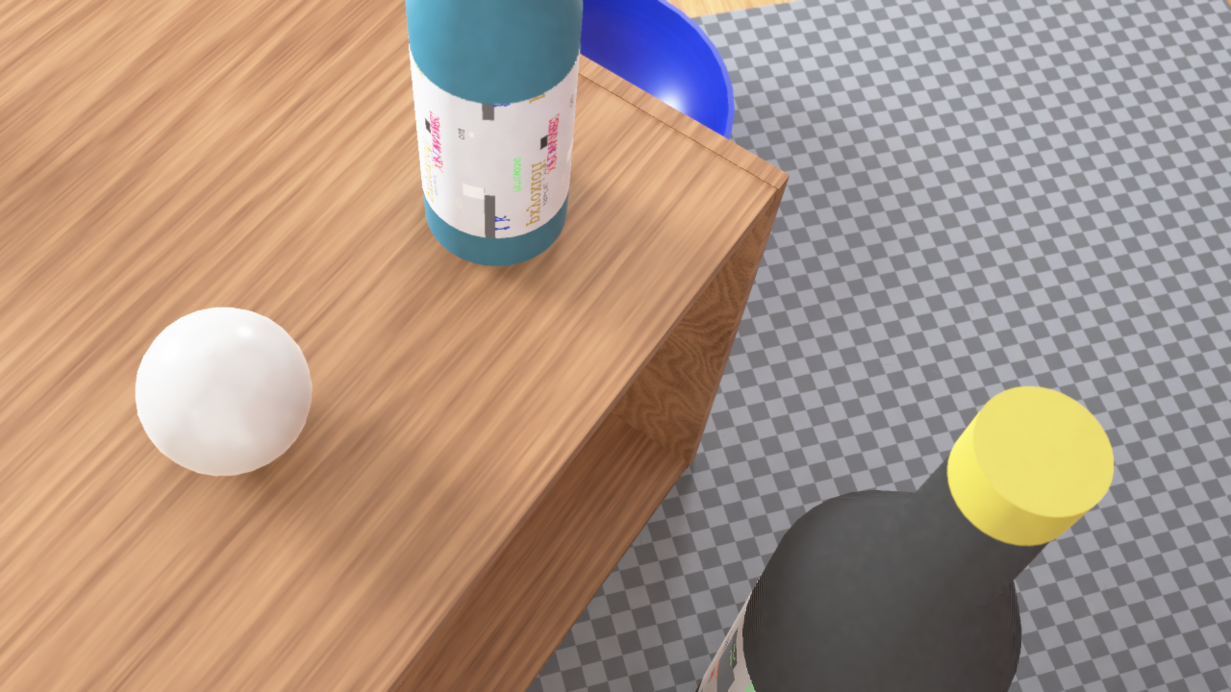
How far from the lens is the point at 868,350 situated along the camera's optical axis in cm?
61.9

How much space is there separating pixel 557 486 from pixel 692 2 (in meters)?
1.225

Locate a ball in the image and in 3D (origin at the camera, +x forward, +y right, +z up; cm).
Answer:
(223, 391), at (29.5, -9.3, -1.1)

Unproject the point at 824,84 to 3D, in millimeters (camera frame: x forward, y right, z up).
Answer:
(701, 118, 148)

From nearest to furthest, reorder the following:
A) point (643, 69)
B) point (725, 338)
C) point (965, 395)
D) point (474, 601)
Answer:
point (725, 338)
point (474, 601)
point (965, 395)
point (643, 69)

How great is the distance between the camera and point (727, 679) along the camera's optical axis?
0.415 m

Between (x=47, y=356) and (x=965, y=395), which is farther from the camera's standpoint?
(x=965, y=395)

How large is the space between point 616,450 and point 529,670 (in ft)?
0.358

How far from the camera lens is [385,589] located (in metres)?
0.316

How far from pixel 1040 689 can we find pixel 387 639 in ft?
1.132

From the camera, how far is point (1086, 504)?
254mm

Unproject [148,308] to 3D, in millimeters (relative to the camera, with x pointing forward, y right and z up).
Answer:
(350, -132, 11)

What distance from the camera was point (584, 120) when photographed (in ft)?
1.294

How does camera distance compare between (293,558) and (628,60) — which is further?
(628,60)

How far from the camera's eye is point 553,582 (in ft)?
1.775

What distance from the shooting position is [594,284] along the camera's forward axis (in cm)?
36.5

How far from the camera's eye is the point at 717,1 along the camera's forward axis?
5.467 feet

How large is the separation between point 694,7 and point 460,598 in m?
1.445
